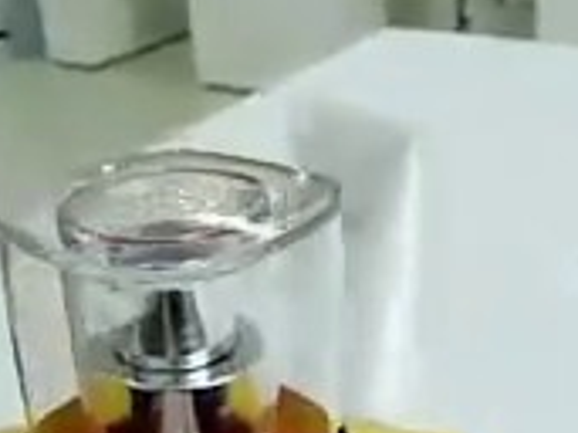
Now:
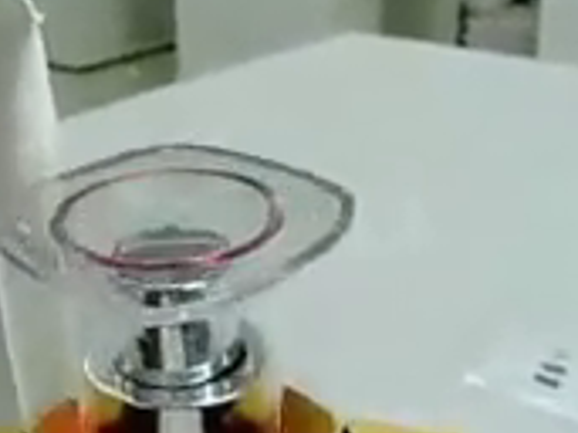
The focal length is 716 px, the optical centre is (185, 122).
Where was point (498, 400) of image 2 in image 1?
[573, 307]
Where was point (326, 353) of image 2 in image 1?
[457, 289]
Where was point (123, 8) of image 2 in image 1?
[132, 4]
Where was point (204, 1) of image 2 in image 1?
out of view
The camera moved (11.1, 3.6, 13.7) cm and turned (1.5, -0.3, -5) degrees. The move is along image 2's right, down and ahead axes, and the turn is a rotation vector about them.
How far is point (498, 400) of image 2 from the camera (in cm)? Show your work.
Match in image 1: (573, 307)
Lens distortion: too large to triangulate
Depth by eye ≈ 26.3 cm
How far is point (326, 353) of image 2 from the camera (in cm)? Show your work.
Match in image 1: (457, 289)
Lens distortion: too large to triangulate
Depth by eye ≈ 31.0 cm
